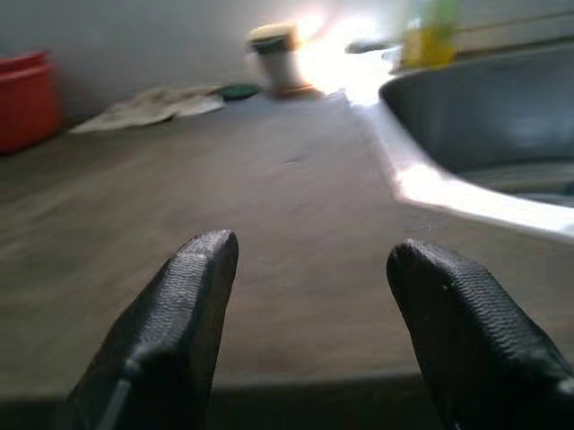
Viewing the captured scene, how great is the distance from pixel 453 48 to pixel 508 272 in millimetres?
508

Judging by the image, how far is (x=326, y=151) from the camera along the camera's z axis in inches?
11.40

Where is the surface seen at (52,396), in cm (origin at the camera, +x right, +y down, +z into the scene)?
(-7.9, 6.0, 11.9)

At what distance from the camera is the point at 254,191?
243 millimetres

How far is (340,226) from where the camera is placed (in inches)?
7.28

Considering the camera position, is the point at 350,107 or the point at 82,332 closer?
the point at 82,332

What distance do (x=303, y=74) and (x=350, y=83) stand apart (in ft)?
0.22

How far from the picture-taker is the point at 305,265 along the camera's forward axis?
16.0 centimetres

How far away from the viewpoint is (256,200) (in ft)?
0.75

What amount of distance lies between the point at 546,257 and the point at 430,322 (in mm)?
91

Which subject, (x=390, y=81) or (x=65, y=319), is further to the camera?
(x=390, y=81)

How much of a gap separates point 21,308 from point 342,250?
0.15m

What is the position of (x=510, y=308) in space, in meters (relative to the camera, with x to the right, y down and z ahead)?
(0.038, 0.017, 0.064)

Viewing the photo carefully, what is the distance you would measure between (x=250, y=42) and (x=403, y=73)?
0.22m

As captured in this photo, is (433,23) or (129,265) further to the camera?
(433,23)

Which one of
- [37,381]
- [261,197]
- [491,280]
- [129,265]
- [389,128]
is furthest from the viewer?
[389,128]

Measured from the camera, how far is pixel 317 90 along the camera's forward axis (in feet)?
1.66

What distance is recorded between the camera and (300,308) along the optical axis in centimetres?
13.7

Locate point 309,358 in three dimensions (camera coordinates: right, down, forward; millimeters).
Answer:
(5, 46, 117)

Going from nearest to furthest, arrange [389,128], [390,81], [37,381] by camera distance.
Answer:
[37,381], [389,128], [390,81]

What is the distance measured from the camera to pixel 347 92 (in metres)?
0.47

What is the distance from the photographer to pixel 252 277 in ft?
0.52

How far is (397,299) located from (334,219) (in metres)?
0.09
